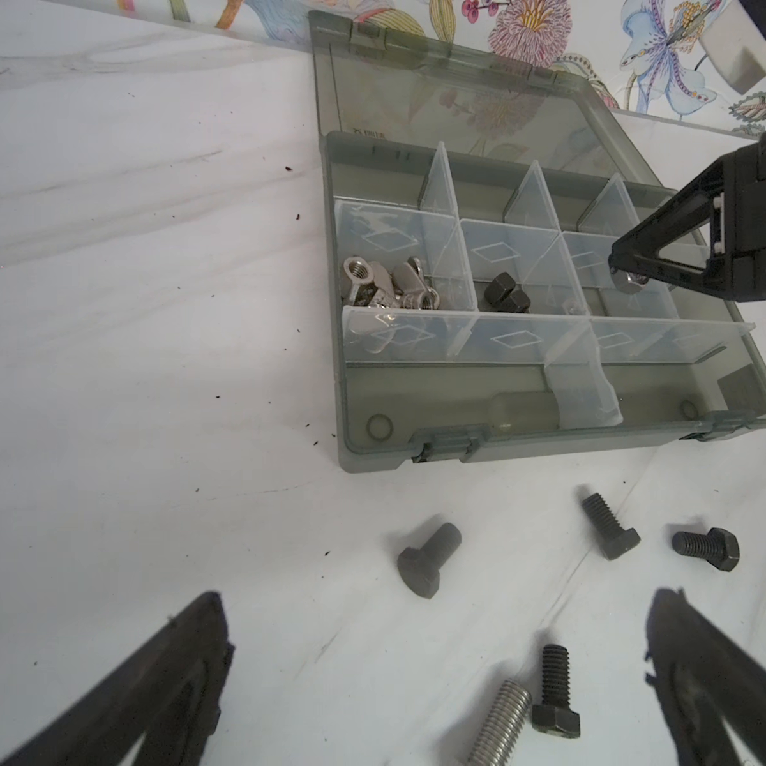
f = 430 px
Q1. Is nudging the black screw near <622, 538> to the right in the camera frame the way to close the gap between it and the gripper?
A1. no

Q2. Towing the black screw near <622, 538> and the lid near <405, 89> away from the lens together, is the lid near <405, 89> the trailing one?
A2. no

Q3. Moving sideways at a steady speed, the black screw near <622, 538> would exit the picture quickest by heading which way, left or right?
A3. right

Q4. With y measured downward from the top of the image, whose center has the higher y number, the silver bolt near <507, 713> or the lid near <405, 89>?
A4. the silver bolt

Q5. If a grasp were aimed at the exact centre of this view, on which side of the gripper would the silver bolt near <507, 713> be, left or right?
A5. right

